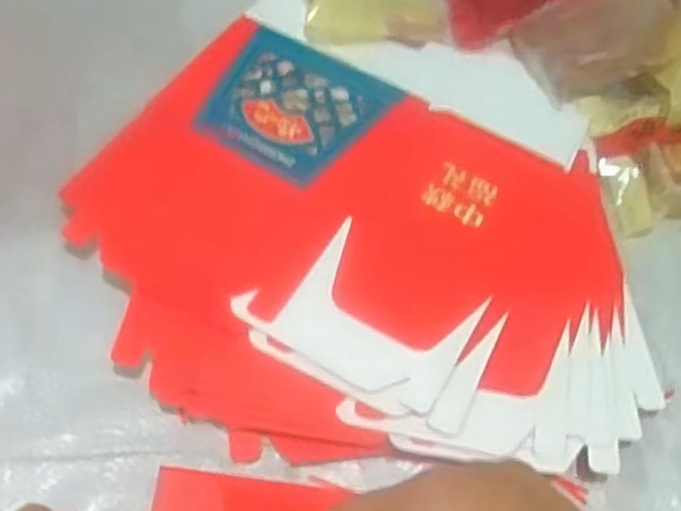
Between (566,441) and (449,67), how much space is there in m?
0.29

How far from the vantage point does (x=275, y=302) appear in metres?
0.46

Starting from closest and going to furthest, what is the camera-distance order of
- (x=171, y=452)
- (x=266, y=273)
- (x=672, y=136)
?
(x=171, y=452) < (x=266, y=273) < (x=672, y=136)

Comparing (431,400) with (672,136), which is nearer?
(431,400)

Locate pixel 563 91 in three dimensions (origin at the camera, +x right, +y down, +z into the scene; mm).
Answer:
(160, -118, 586)

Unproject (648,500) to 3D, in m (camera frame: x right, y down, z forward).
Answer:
(0.178, 0.142, 0.459)

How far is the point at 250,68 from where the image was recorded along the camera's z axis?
0.56 metres

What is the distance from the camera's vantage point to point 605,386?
0.47m

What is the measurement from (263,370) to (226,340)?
0.090 feet

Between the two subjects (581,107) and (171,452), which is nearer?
(171,452)

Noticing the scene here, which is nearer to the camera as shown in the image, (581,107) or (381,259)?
(381,259)

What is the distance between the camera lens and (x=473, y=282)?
1.611 ft

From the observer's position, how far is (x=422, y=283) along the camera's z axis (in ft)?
1.59

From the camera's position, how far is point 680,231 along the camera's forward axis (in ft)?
1.85

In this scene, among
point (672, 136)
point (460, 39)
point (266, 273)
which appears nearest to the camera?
point (266, 273)

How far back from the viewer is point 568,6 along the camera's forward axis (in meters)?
0.60

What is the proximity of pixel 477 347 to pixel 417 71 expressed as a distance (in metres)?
0.23

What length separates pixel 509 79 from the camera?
59.3 cm

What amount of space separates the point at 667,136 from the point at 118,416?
405 millimetres

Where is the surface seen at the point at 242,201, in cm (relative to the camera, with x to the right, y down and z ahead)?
(-6.2, -3.4, 49.7)

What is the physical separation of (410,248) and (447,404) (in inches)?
4.12

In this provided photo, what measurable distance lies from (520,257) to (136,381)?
250mm

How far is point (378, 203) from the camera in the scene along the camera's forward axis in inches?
20.22
